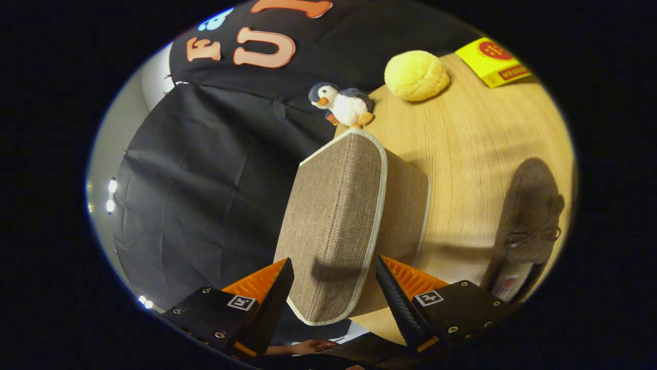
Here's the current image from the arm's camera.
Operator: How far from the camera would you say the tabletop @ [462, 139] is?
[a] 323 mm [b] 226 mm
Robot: [b]
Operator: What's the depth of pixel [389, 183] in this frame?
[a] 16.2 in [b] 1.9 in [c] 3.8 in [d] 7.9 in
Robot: [d]
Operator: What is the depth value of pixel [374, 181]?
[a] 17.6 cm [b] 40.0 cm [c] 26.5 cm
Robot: [a]
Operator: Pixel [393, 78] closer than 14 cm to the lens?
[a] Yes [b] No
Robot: [b]
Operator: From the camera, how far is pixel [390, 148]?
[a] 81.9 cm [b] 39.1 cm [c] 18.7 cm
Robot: [b]
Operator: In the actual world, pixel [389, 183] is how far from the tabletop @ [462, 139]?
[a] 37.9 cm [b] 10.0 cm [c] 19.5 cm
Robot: [c]
